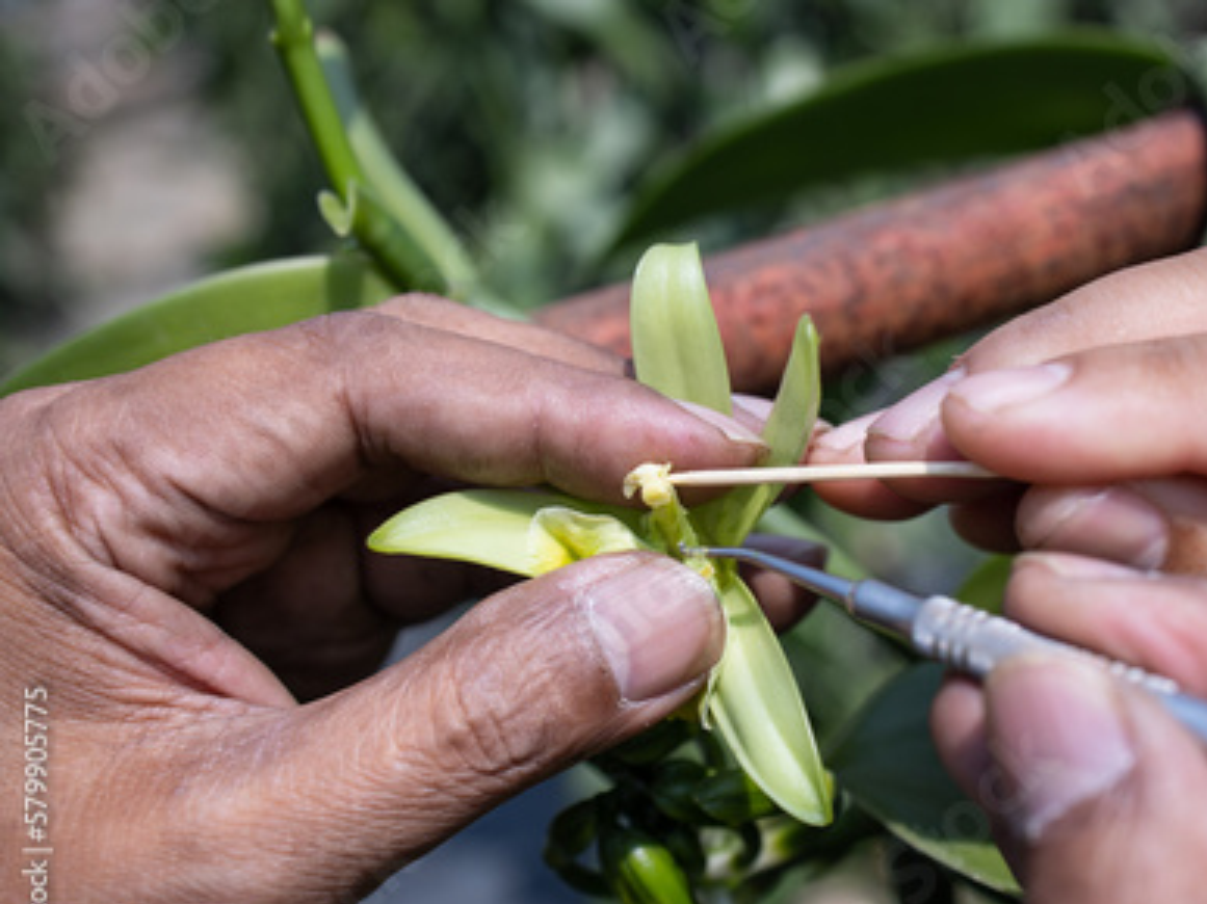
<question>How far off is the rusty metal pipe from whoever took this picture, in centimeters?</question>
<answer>28.4</answer>
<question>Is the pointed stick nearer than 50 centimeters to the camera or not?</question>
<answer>Yes.</answer>
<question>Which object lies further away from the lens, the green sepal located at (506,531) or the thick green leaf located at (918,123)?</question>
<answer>thick green leaf</answer>
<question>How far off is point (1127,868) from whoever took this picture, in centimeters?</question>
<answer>17.9</answer>
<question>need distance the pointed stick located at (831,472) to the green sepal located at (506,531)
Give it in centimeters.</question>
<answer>4.5</answer>
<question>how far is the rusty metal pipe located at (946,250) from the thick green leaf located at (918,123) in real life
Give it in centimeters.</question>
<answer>7.0</answer>
